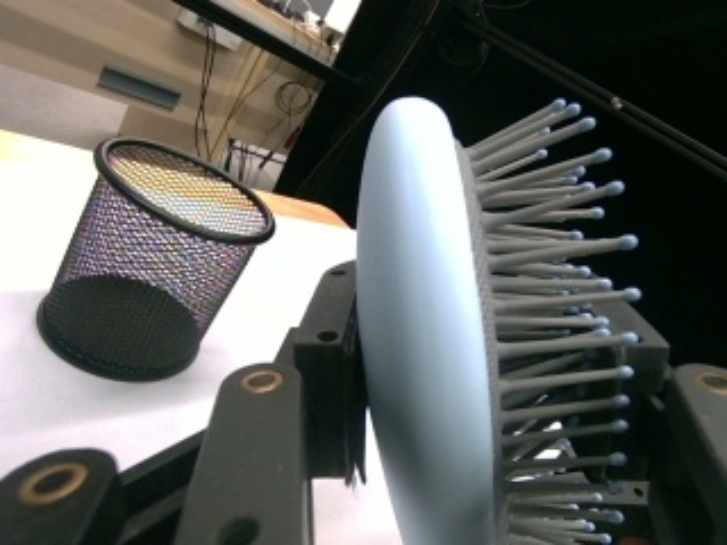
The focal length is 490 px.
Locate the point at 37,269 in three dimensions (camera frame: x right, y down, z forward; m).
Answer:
(-0.185, -0.002, 0.297)

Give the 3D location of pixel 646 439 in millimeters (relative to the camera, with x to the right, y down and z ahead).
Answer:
(45, 27, 75)

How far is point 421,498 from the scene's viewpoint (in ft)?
0.225

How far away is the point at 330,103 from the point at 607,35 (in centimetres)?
76.8

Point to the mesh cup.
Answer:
(151, 273)

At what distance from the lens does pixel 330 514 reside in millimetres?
260

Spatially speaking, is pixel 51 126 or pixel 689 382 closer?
pixel 689 382

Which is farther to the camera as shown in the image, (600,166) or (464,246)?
(600,166)

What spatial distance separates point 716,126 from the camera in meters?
1.032

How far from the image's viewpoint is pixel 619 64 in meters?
1.142

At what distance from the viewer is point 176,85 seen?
1.477 m

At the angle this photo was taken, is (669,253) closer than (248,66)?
Yes

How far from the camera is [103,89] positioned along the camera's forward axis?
1392mm

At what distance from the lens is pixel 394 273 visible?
0.071 m

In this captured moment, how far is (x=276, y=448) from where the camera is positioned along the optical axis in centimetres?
6.0

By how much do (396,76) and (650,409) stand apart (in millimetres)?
1479

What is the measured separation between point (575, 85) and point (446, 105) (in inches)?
16.44

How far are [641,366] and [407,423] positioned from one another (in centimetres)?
3.9
